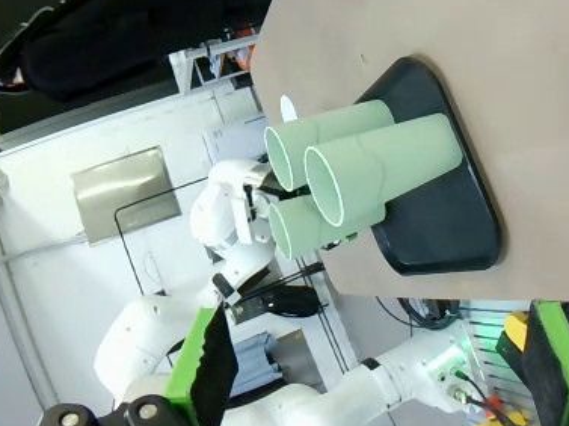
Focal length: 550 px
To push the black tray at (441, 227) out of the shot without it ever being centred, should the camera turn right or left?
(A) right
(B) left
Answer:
(B) left
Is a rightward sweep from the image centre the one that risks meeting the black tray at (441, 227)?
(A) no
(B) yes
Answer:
(B) yes
